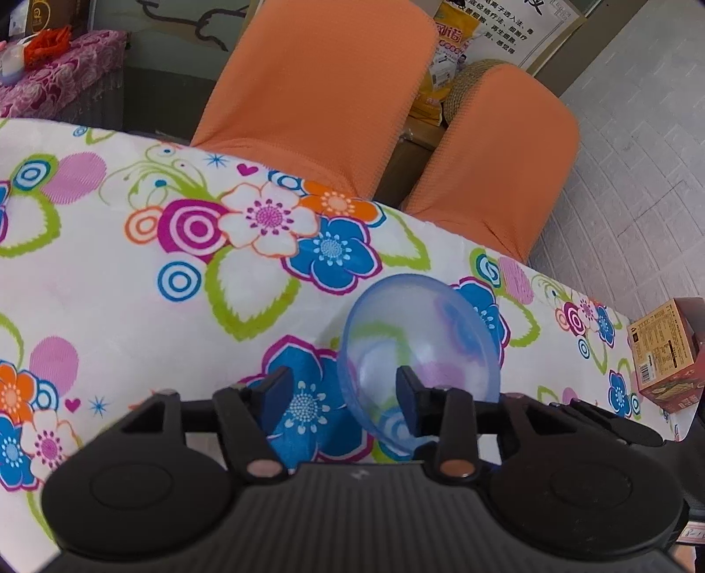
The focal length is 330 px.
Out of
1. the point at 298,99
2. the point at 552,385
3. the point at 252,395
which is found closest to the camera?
the point at 252,395

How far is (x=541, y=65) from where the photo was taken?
0.84m

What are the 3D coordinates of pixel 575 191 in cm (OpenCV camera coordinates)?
(65.8, -31.5, 83.8)

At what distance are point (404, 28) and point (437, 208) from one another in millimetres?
417

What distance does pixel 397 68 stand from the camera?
1.663ft

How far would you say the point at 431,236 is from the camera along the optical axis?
29.3 centimetres

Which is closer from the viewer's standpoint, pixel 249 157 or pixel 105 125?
pixel 249 157

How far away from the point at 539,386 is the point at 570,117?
727mm

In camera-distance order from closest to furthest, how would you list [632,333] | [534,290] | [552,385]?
[552,385] < [534,290] < [632,333]

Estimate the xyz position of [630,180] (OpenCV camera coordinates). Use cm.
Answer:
(73.3, -31.1, 64.2)

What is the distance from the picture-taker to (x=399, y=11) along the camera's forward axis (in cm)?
44.1

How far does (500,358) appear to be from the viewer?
0.26 meters

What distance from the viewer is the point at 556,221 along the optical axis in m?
0.90

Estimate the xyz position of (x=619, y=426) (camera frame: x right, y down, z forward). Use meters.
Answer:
(0.167, 0.087, 0.152)

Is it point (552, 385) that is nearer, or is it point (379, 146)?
point (552, 385)

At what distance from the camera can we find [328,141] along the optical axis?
1.978 feet

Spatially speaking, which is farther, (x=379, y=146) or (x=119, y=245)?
(x=379, y=146)

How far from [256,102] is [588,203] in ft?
3.00

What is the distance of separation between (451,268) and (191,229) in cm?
21.2

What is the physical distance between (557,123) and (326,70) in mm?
557

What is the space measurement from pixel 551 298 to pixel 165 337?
1.270 feet

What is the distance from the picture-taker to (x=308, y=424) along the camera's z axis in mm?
167

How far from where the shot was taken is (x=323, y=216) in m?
0.24
